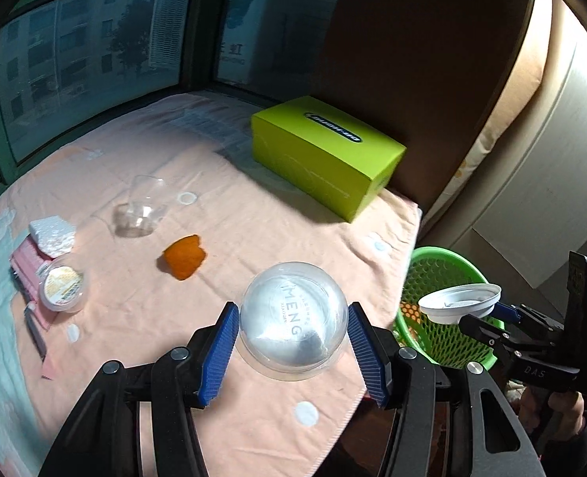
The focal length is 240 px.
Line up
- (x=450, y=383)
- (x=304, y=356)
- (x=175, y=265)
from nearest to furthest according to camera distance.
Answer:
(x=450, y=383) → (x=304, y=356) → (x=175, y=265)

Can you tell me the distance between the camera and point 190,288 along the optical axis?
0.761ft

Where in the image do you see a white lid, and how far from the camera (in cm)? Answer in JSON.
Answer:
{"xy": [460, 299], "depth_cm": 20.0}

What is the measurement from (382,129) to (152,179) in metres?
0.368

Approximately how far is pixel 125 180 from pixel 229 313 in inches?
13.25

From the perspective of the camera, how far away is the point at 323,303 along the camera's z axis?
0.470 feet

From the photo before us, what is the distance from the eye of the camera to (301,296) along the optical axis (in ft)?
0.468

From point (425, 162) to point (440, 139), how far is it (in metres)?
0.053

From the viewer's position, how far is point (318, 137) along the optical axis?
312mm

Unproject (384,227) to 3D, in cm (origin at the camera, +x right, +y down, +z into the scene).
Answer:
(13.9, -1.7, 35.4)

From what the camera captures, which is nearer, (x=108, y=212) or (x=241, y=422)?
(x=241, y=422)

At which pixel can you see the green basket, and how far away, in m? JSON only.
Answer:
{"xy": [442, 270], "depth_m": 0.450}

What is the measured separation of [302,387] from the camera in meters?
0.191

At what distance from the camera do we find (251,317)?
0.428 ft

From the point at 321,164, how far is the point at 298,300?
0.221 meters

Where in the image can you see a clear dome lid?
[294, 325]

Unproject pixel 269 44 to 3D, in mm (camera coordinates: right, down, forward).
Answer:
(-85, -705, 673)

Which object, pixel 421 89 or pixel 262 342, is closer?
pixel 262 342

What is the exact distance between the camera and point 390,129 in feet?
1.211

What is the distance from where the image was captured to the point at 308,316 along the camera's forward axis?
5.31 inches
